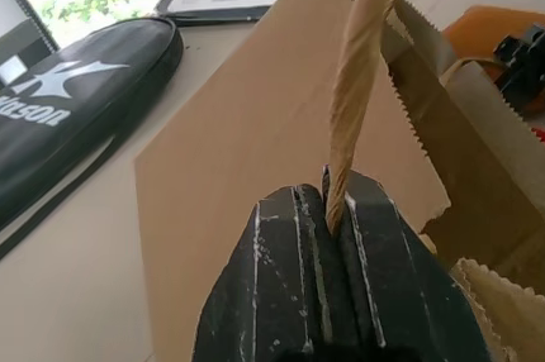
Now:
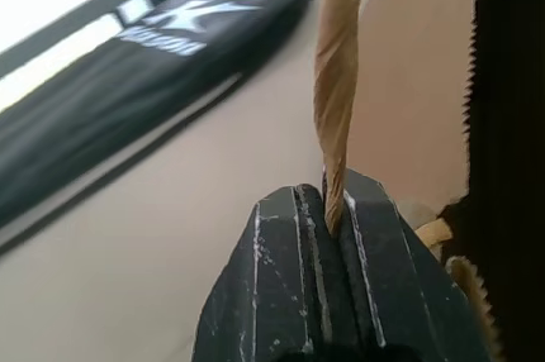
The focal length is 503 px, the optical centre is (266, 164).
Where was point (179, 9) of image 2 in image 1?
[48, 73]
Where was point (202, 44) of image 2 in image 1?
[69, 112]
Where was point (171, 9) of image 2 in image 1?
[40, 74]
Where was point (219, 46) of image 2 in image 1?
[87, 112]
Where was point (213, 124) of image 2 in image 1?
[88, 198]
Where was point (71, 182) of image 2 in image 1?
out of view
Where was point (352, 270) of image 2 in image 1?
on the gripper
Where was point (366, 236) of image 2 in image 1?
on the gripper
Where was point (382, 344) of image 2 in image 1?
on the gripper
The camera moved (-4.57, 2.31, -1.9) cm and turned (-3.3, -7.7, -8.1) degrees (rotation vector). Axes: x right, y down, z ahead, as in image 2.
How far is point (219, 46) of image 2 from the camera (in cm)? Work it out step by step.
In image 1: (87, 112)
Lens distortion: small
With the camera's turn undone = (87, 112) rotated by (3.3, 7.7, 8.1) degrees = (169, 66)
Shift in x = 169 - 219 = -50 px
Pixels from centre = 169 - 266 = -97 px
Depth = (focal length * move right - pixels from centre * move ahead) / shift = (503 * (-4.57) - (-97) * (-1.9)) / (-50) = (-2298.71 - 184.3) / (-50) = -2483.01 / (-50) = 49.7 cm
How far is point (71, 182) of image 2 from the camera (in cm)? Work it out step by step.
In image 1: out of view, so can't triangulate
Depth ≈ 45.6 cm
